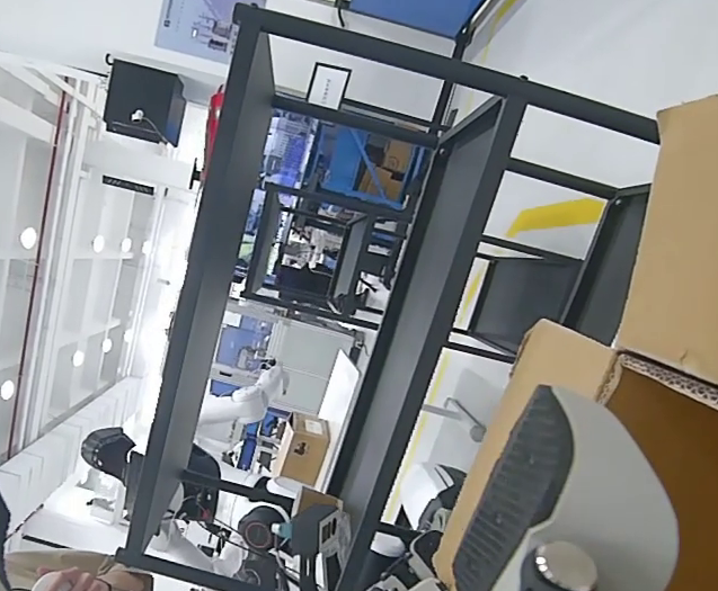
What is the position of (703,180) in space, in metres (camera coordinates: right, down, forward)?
(0.143, -0.047, 0.254)

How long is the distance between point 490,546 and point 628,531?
20mm

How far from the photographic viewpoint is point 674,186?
27.3 cm

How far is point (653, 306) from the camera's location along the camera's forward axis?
280 millimetres

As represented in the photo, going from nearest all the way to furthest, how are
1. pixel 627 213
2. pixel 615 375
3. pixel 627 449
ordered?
1. pixel 627 449
2. pixel 615 375
3. pixel 627 213

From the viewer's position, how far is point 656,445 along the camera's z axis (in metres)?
0.327

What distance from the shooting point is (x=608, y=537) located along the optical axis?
0.261ft

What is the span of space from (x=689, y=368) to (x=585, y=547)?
0.205 meters

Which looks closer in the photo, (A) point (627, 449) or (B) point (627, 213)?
(A) point (627, 449)

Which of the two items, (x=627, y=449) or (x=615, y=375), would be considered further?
(x=615, y=375)

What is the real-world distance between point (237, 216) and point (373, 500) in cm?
47.3

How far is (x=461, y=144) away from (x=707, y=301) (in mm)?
674

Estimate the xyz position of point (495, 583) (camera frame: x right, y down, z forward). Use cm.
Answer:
(2.0, 4.3, 8.0)

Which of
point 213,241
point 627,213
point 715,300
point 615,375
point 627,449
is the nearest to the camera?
point 627,449

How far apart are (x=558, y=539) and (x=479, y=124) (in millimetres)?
782

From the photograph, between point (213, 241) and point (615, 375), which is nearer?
point (615, 375)

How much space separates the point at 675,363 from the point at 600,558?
21.0 cm

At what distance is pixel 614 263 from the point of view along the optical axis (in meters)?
1.041

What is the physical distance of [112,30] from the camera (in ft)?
10.589

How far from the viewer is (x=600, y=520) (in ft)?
0.263

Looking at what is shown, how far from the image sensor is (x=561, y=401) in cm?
9.6

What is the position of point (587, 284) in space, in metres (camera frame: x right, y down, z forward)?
(0.423, -0.012, 1.102)

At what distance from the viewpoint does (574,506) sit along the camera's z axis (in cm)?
8.1
